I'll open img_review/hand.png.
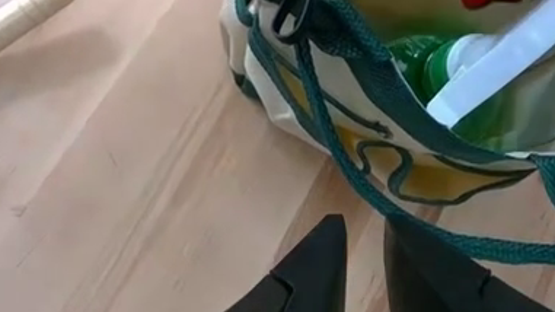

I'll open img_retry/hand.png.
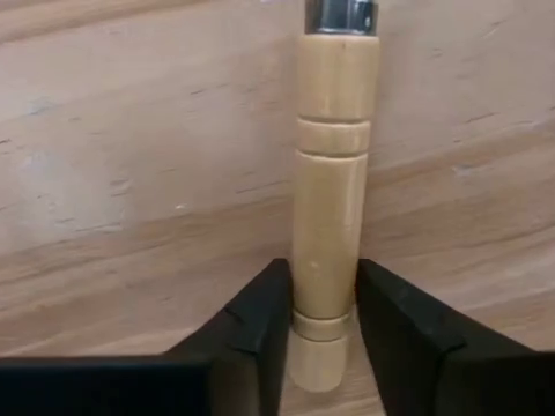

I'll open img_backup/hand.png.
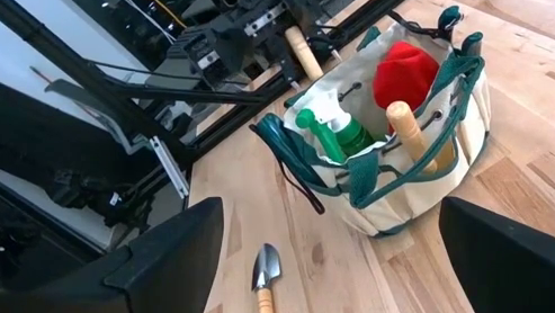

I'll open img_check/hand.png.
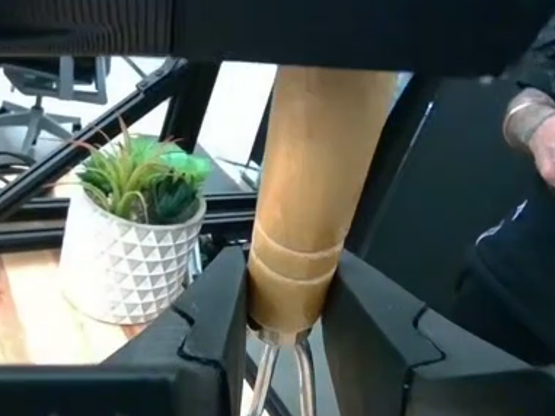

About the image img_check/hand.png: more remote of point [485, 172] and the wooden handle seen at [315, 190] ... point [485, 172]
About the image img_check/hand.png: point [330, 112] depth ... 2.7 in
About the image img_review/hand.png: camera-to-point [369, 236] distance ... 11.9 in
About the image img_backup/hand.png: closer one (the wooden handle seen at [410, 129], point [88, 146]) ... the wooden handle seen at [410, 129]
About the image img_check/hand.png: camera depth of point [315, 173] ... 3.0 in
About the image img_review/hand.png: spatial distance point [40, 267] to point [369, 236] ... 7.5 in
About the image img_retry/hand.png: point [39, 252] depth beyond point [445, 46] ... 0.9 in
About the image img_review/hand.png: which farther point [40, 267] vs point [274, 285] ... point [40, 267]
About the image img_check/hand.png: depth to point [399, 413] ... 2.6 in
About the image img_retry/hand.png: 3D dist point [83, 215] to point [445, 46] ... 4.5 in
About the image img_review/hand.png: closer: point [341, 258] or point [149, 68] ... point [341, 258]
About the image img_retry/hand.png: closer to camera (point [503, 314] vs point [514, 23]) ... point [514, 23]
